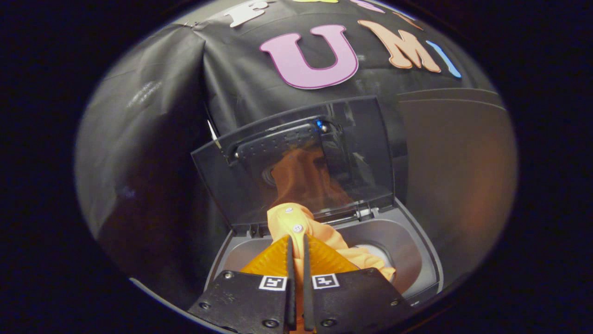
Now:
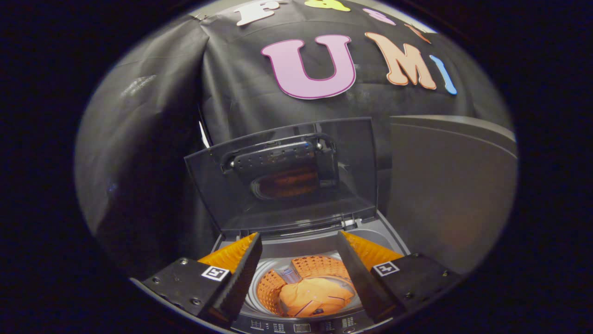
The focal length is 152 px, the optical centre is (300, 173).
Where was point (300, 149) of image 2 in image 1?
[303, 132]
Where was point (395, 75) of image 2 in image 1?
[398, 59]
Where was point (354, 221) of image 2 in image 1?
[370, 211]
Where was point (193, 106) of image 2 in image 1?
[199, 106]
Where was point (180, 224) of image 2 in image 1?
[193, 221]
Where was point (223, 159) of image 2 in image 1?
[229, 150]
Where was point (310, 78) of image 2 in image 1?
[313, 68]
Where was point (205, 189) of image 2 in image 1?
[213, 183]
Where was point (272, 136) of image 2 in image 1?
[274, 122]
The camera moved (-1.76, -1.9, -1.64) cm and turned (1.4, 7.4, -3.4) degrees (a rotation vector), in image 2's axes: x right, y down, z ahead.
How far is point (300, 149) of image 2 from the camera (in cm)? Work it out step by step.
In image 1: (303, 132)
Lens distortion: too large to triangulate
Depth by eye: about 23.6 cm
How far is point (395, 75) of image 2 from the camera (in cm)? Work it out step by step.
In image 1: (398, 59)
Lens distortion: too large to triangulate
Depth by eye: about 34.3 cm
